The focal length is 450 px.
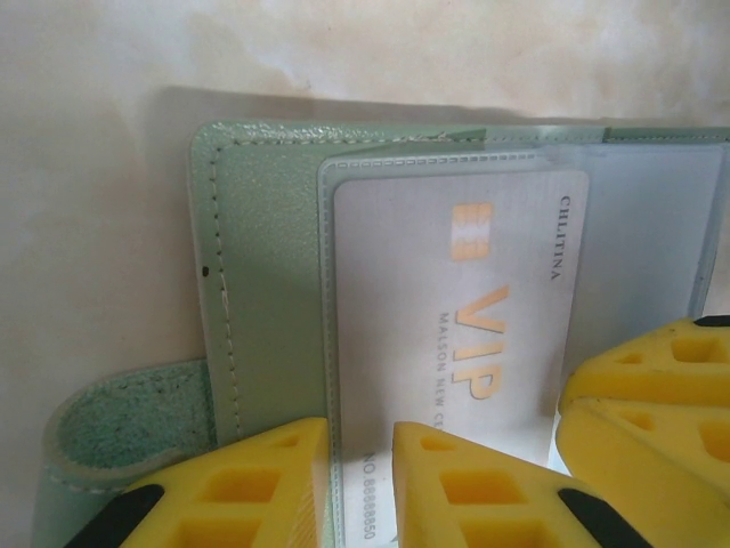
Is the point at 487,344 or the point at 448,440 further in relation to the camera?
the point at 487,344

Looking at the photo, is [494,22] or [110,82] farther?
[494,22]

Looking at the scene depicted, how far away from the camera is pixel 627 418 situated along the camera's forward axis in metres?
0.090

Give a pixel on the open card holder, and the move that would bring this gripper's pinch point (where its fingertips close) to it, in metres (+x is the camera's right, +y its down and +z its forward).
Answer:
[268,285], offset (-0.016, -0.033, -0.017)

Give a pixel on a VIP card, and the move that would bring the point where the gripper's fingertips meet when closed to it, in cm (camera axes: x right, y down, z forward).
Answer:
(456, 297), offset (2.0, -3.0, 0.0)

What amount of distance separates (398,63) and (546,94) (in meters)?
0.041

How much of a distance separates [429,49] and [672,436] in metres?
0.086

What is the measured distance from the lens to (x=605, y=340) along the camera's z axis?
123 millimetres

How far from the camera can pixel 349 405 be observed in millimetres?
90

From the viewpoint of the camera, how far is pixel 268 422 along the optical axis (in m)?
0.084

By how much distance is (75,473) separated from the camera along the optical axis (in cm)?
7.2

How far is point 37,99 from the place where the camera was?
6.2 cm

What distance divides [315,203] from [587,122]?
7.9cm

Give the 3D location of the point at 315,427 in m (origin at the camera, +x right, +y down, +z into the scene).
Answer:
(-0.008, 0.028, 0.084)

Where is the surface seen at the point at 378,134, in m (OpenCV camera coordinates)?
(0.004, -0.026, 0.081)

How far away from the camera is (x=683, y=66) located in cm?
12.4

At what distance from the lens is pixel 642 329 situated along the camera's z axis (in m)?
0.132

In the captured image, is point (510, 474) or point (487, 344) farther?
point (487, 344)
